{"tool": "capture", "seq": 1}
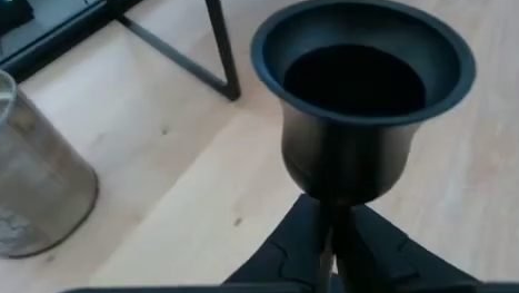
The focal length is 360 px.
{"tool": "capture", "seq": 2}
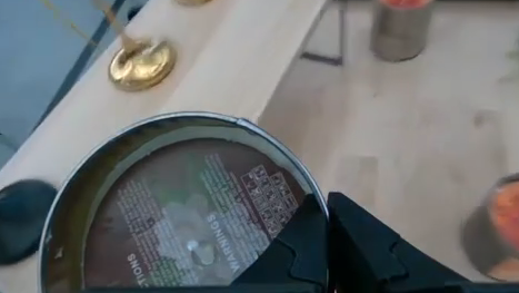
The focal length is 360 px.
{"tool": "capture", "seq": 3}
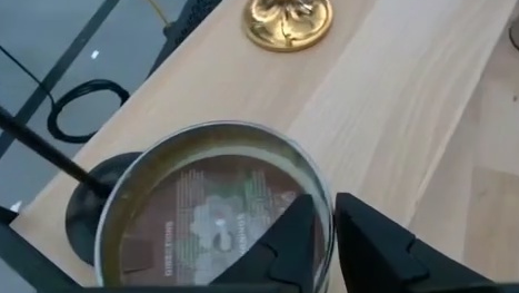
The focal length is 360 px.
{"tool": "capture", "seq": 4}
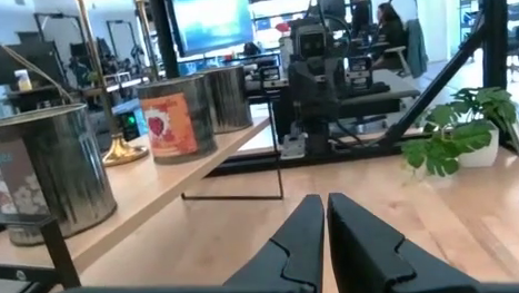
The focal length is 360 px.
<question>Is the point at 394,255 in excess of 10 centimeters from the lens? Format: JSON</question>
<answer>{"estimate": false}</answer>
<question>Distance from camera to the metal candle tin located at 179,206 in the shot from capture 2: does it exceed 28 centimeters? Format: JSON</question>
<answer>{"estimate": false}</answer>
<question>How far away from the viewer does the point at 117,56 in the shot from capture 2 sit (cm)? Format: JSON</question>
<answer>{"estimate_cm": 37.3}</answer>
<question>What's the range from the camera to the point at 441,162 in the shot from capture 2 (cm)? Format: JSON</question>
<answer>{"estimate_cm": 40.9}</answer>
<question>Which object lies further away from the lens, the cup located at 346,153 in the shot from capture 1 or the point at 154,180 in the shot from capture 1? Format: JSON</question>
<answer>{"estimate": "point at 154,180 in the shot from capture 1"}</answer>
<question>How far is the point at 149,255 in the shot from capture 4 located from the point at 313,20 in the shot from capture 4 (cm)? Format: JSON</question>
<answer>{"estimate_cm": 45.9}</answer>
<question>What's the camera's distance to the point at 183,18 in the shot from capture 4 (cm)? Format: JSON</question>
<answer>{"estimate_cm": 109.9}</answer>
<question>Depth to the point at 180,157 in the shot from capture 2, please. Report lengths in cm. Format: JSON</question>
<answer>{"estimate_cm": 12.5}</answer>
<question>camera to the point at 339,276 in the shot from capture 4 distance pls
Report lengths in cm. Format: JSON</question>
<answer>{"estimate_cm": 9.1}</answer>
